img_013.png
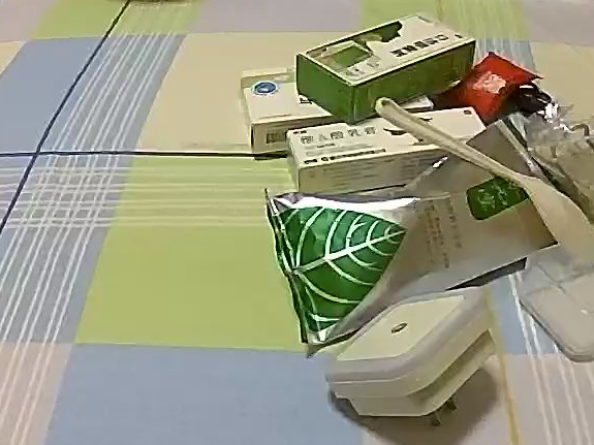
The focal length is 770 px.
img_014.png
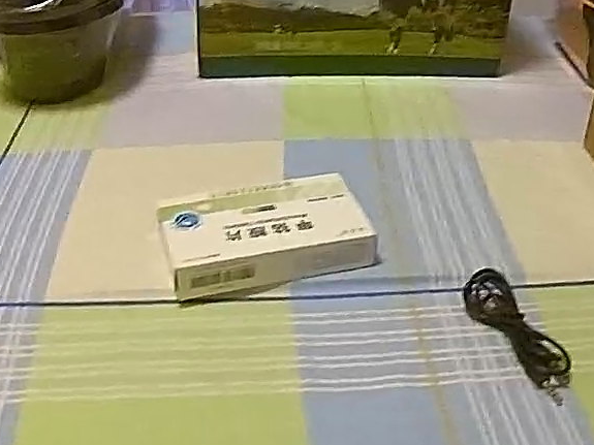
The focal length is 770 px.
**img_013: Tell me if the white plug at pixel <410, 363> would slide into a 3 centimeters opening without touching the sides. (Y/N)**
N

